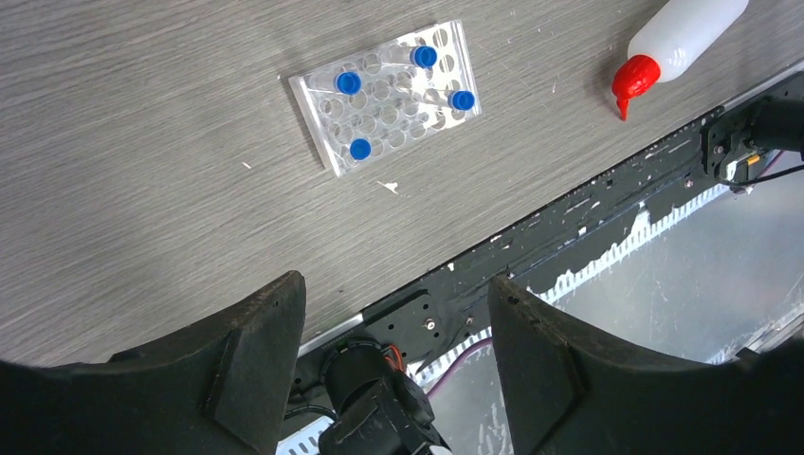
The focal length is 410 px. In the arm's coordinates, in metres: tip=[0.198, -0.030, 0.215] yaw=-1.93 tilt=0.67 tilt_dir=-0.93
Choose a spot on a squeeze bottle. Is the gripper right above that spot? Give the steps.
Squeeze bottle: at (678, 32)
Where the gripper would land: (298, 177)
Error right in the picture: about 0.351 m
Error up in the picture: about 0.118 m
Picture right, in the arm's axes = (cos(yaw), sin(yaw)) = (cos(-1.93), sin(-1.93)) = (-0.352, -0.936)
Picture up, in the arm's axes = (-sin(yaw), cos(yaw)) = (0.936, -0.352)
Move = error right * picture right + error up * picture up = 0.351 * (-0.352, -0.936) + 0.118 * (0.936, -0.352) = (-0.013, -0.370) m
Target = tip + move = (0.198, -0.030) + (-0.013, -0.370) = (0.185, -0.400) m
Length of the move = sqrt((-0.013)^2 + (-0.370)^2) = 0.370 m
Lined up (within 0.02 m)? 0.370 >= 0.02, so no
